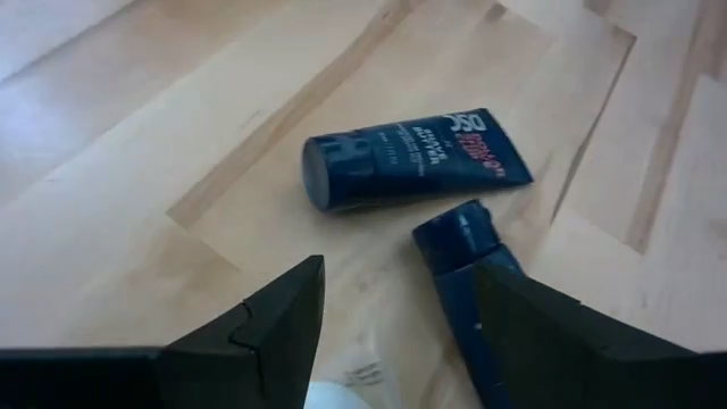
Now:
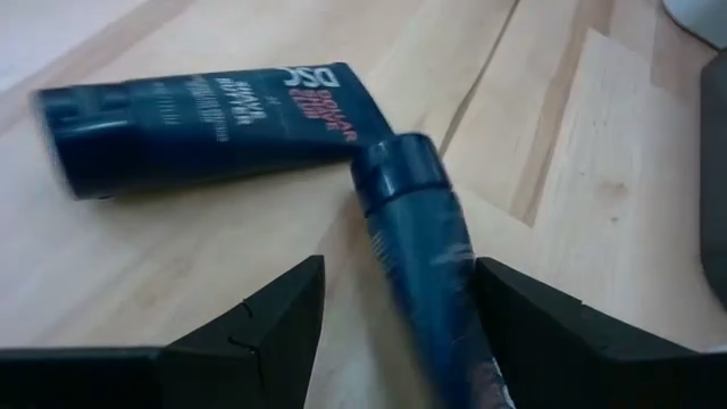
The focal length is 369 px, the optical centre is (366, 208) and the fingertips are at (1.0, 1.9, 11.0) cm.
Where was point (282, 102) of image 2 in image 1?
[453, 145]
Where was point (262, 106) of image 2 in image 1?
[444, 149]
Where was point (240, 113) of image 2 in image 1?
[432, 155]
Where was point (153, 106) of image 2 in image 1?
[383, 150]
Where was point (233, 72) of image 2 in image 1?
[418, 120]
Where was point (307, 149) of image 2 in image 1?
[472, 183]
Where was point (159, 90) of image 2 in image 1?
[383, 138]
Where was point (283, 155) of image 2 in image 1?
[455, 186]
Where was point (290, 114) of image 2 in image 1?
[460, 155]
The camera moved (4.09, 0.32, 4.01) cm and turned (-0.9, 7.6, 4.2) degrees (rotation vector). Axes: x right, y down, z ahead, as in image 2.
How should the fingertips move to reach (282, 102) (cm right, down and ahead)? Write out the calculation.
In image 1: (453, 145)
Lens distortion: small
With the camera's turn undone = (453, 145) rotated by (0.9, -7.6, -4.2) degrees = (398, 136)
Shift in x = 398 - 282 = 116 px
Pixels from centre = 398 - 366 = 32 px
Depth = (focal length × move right - pixels from centre × move ahead) / shift = (369 × 4.09 - 32 × 4.01) / 116 = (1509.21 - 128.32) / 116 = 1380.89 / 116 = 11.9 cm
Right of the camera = (x - centre x) × depth / focal length = (282 - 366) × 11.9 / 369 = -2.7 cm
Down from the camera = (y - centre y) × depth / focal length = (102 - 208) × 11.9 / 369 = -3.4 cm
From the fingertips = (right, down, depth) - fingertips = (-2.7, -3.4, 11.9) - (1.0, 1.9, 11.0) = (-3.7, -5.3, 0.9) cm
Between the fingers? no
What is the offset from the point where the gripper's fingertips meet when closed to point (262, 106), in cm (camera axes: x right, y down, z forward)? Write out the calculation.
In image 1: (444, 149)
Lens distortion: small
With the camera's turn undone = (444, 149) rotated by (0.9, -7.6, -4.2) degrees = (390, 140)
Shift in x = 390 - 262 = 128 px
Pixels from centre = 390 - 366 = 24 px
Depth = (focal length × move right - pixels from centre × move ahead) / shift = (369 × 4.09 - 24 × 4.01) / 128 = (1509.21 - 96.24) / 128 = 1412.97 / 128 = 11.0 cm
Right of the camera = (x - centre x) × depth / focal length = (262 - 366) × 11.0 / 369 = -3.1 cm
Down from the camera = (y - centre y) × depth / focal length = (106 - 208) × 11.0 / 369 = -3.0 cm
From the fingertips = (right, down, depth) - fingertips = (-3.1, -3.0, 11.0) - (1.0, 1.9, 11.0) = (-4.1, -4.9, 0.0) cm
Between the fingers? no
